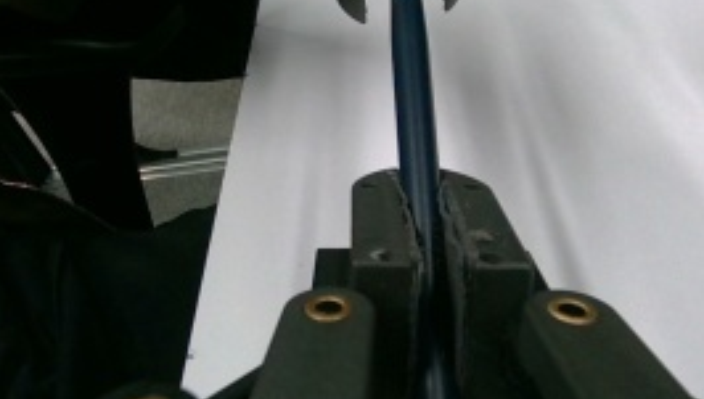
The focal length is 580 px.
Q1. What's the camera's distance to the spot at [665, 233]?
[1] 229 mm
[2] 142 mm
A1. 1

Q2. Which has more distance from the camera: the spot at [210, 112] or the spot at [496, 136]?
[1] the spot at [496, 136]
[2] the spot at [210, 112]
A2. 2

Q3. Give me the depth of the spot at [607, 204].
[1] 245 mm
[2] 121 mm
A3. 1

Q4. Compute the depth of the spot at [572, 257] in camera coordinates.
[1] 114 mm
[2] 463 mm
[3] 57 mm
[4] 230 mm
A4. 4

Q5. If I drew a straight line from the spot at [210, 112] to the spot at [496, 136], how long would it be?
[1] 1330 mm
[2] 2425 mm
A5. 1

